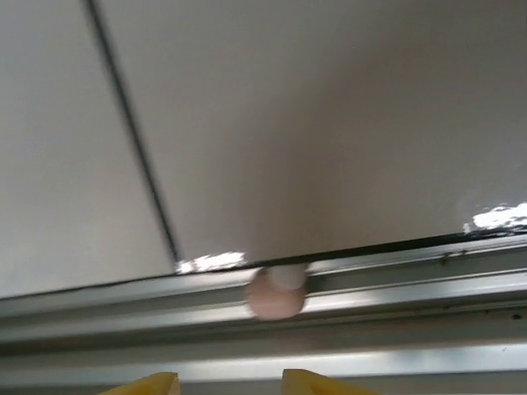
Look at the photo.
To centre the metal rail at 53,332 in the shot, which way should the camera pan, right or left?
=> Left
With pixel x growing to the right, is the x of the loose pink earbud at 278,293 minus the x of the metal rail at 53,332 positive or negative?
=> Positive
